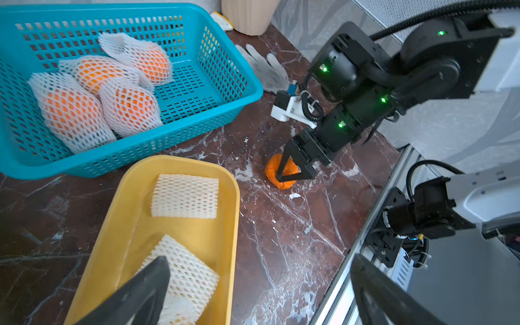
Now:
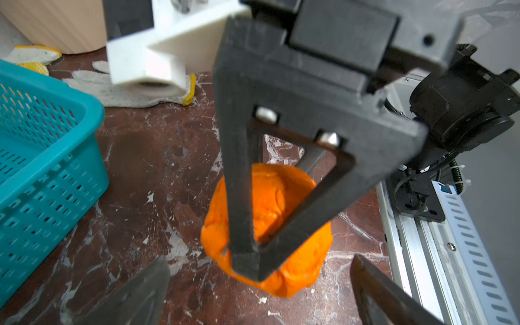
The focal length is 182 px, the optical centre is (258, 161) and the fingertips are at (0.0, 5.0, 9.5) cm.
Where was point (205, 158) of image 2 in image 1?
[279, 140]
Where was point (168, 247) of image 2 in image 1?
[244, 168]
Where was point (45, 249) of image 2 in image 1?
[199, 132]
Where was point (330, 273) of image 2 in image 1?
[310, 237]
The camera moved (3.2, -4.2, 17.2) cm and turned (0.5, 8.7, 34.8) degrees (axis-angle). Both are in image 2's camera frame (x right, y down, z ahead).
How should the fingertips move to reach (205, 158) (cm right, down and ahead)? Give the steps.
In image 1: (279, 140)
Lens distortion: small
Without the rotation = (279, 140) rotated by (-0.5, -8.7, -34.8) degrees = (238, 141)
Shift in x = 238 - 205 = 33 px
Pixels from centre = 238 - 258 = -20 px
Depth = (focal length * move right - pixels from centre * move ahead) / shift = (182 * 3.2 - (-20) * 17.2) / 33 = (582.4 - (-344)) / 33 = 926.4 / 33 = 28.1 cm
Right of the camera = (x - centre x) * depth / focal length = (205 - 258) * 28.1 / 182 = -8.2 cm
Down from the camera = (y - centre y) * depth / focal length = (158 - 161) * 28.1 / 182 = -0.5 cm
Offset = (right, down, depth) - fingertips = (-8.2, -0.5, 28.1) - (0.0, 5.0, 9.5) = (-8.2, -5.5, 18.6) cm
Would the fingertips close on that exact spot? no
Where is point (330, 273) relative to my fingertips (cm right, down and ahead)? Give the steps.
In image 1: (310, 237)
Lens distortion: small
Without the rotation = (310, 237) rotated by (-0.5, -8.7, -34.8) degrees = (315, 202)
Shift in y = 202 - 273 = -71 px
Pixels from centre = 202 - 161 = 41 px
Depth = (focal length * move down - pixels from centre * move ahead) / shift = (182 * (-4.2) - 41 * 17.2) / (-71) = (-764.4 - 705.2) / (-71) = -1469.6 / (-71) = 20.7 cm
Right of the camera ≈ 8.2 cm
Down from the camera ≈ 11.9 cm
Offset = (right, down, depth) - fingertips = (8.2, 11.9, 20.7) - (0.0, 5.0, 9.5) = (8.2, 6.9, 11.2) cm
Would the fingertips close on that exact spot? no
